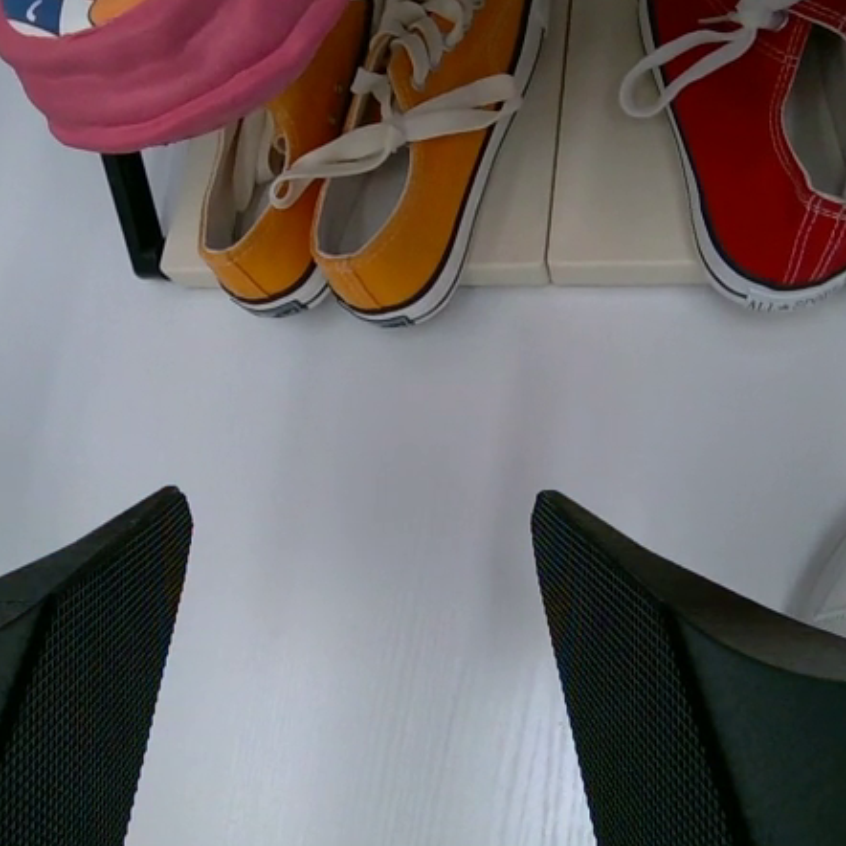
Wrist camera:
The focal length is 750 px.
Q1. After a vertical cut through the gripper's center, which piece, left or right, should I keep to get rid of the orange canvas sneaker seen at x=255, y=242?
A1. right

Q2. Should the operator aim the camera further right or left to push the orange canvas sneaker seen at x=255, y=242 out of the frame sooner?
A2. right

